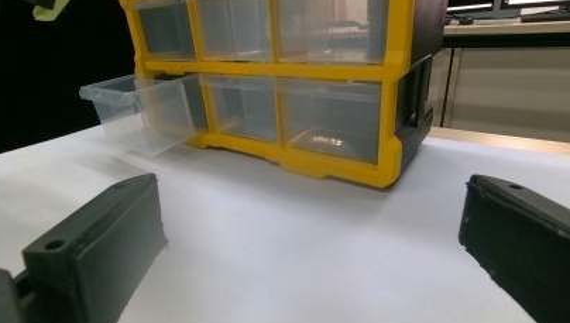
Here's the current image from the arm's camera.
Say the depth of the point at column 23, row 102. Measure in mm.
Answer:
It's 798 mm away.
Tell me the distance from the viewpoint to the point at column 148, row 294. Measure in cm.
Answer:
Looks like 20.8 cm.
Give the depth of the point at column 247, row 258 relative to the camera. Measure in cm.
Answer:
The camera is 23.2 cm from the point at column 247, row 258.
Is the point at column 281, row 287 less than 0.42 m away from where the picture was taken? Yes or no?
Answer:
Yes
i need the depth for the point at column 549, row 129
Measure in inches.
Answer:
Looks like 43.4 in.
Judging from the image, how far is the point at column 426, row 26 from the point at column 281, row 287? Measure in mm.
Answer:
Roughly 257 mm in a straight line.
